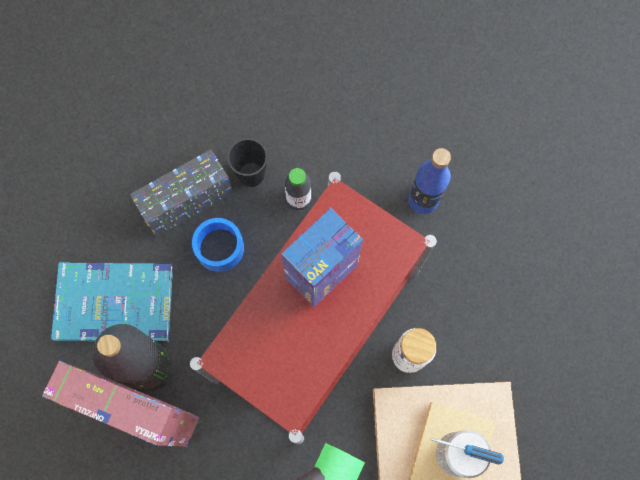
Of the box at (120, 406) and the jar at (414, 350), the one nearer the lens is the box.
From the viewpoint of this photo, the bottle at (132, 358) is 1.20 m away.
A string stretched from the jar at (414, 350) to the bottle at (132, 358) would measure 0.46 m.
